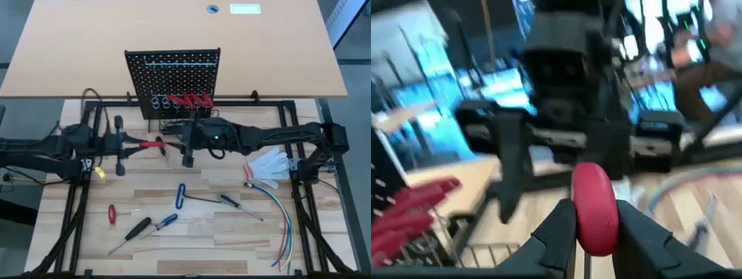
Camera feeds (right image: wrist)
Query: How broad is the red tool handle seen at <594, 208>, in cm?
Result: about 1.3 centimeters
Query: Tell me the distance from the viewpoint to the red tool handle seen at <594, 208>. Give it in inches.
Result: about 3.5 inches
